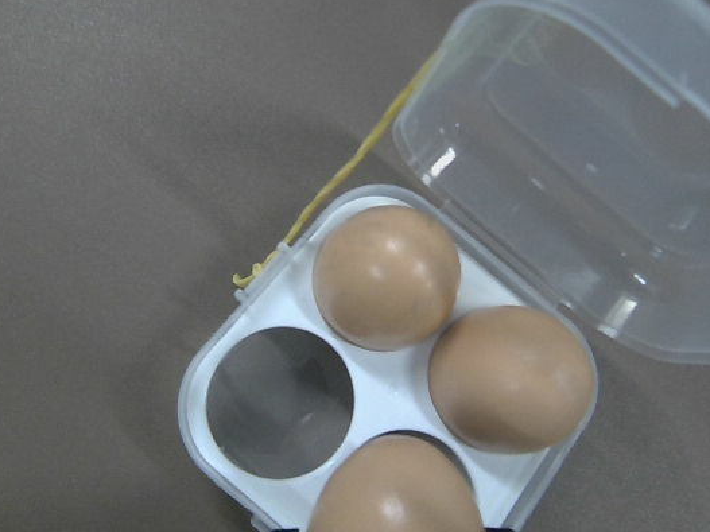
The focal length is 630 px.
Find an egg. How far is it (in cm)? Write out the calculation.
Position in the image: (511, 373)
Endpoints: (429, 373), (594, 385)
Size in pixels = √((594 − 429)² + (385 − 373)²) = 165 px
True size ≈ 4.6 cm
Depth = focal length × true size / size in pixels = 630 × 4.6 / 165 = 17.6 cm
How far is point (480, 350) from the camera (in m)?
0.173
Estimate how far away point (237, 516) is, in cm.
19.9
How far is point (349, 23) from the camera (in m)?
0.250
